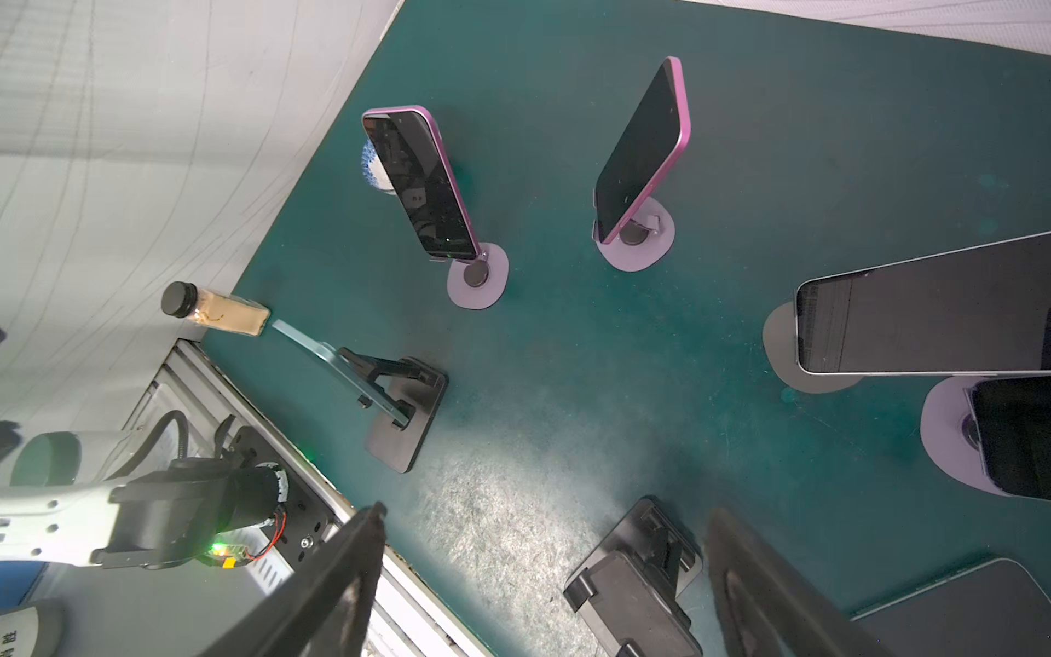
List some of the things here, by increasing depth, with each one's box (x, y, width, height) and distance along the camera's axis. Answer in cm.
black phone stand: [563, 498, 140, 159]; 24.5 cm
pink smartphone: [594, 57, 96, 187]; 28.0 cm
pink phone stand: [920, 376, 88, 119]; 30.6 cm
pink smartphone: [362, 106, 118, 155]; 32.1 cm
pink phone stand: [762, 302, 101, 92]; 35.4 cm
pink phone stand: [592, 197, 83, 75]; 41.6 cm
black phone stand: [337, 348, 112, 126]; 44.5 cm
pink phone stand: [447, 242, 62, 68]; 46.3 cm
spice jar: [161, 281, 109, 55]; 47.3 cm

